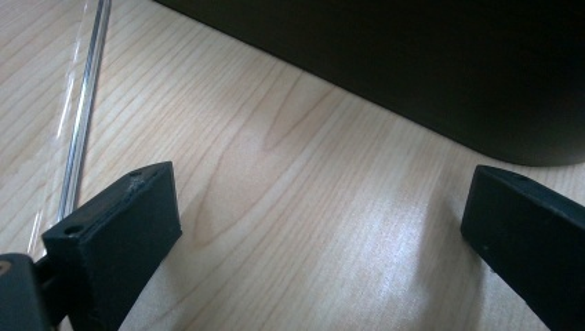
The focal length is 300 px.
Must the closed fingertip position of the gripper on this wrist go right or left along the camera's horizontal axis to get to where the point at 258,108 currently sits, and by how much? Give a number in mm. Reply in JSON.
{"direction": "left", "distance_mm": 23}

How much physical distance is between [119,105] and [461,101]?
122 mm

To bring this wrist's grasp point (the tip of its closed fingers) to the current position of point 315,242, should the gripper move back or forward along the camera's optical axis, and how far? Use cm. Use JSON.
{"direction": "back", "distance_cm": 2.0}

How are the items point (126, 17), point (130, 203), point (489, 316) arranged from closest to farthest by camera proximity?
point (130, 203), point (489, 316), point (126, 17)

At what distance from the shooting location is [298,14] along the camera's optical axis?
0.10 m

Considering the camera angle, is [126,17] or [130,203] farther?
[126,17]

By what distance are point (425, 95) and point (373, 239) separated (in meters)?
0.05

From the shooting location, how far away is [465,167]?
0.10m

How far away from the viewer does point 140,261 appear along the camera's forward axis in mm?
68

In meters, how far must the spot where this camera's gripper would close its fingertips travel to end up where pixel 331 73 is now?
0.04

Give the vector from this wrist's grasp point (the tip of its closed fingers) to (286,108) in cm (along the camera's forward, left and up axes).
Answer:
(0.1, 1.2, 2.9)

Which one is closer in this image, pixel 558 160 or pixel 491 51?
pixel 491 51

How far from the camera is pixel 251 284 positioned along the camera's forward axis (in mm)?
88

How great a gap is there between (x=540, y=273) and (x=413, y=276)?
32 mm

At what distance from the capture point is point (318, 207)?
0.323ft

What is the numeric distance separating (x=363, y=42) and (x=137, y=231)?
0.274 feet

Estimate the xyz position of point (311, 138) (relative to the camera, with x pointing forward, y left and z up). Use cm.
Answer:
(10.9, -0.7, 1.0)

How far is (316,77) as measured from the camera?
0.395 ft

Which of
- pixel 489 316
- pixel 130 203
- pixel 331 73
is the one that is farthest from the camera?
pixel 331 73

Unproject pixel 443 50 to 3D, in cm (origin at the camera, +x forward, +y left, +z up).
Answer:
(8.2, -4.2, 3.2)

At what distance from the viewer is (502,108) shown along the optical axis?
0.09 metres

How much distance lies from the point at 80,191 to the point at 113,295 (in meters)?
0.06

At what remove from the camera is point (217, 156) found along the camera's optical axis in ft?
0.35

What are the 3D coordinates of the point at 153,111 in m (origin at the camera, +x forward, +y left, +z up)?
(0.114, 0.053, 0.021)

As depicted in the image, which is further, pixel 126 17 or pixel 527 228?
pixel 126 17

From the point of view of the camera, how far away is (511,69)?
7.6 cm
